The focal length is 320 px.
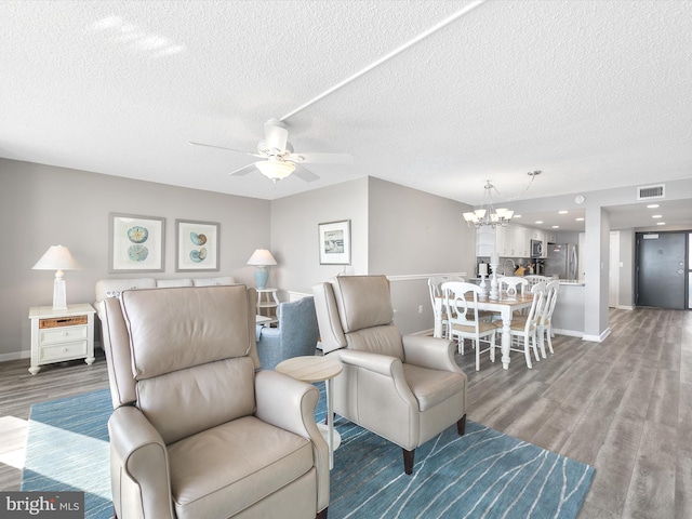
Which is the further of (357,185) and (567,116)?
(357,185)

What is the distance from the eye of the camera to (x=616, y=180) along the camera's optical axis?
4445mm

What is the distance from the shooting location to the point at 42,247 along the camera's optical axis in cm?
405

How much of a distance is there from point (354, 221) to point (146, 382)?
347 centimetres

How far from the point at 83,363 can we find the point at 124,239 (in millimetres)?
1704

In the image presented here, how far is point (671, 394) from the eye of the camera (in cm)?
308

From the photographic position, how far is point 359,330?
2.57 meters

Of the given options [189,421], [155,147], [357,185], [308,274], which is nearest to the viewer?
[189,421]

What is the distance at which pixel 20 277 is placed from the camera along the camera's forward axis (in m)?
3.94

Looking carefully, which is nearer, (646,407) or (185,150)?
(646,407)

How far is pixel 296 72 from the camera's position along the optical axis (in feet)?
6.57

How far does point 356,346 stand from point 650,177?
15.6ft

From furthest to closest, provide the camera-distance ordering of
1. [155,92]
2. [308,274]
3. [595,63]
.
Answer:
[308,274] > [155,92] > [595,63]

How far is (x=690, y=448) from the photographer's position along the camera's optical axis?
7.20ft

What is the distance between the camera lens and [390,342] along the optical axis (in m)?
2.63

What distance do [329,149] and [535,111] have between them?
1829 millimetres

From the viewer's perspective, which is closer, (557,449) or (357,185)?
(557,449)

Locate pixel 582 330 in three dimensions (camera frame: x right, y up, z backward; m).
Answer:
(3.84, -1.15, -5.27)

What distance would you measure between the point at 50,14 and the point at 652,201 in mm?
6509

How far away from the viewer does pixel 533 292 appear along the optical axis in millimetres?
4074

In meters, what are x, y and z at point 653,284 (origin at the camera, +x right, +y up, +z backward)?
(7.91, -0.65, -8.34)

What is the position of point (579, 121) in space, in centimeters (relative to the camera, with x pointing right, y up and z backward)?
(189, 112, -263)

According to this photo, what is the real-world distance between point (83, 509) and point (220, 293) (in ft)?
4.06
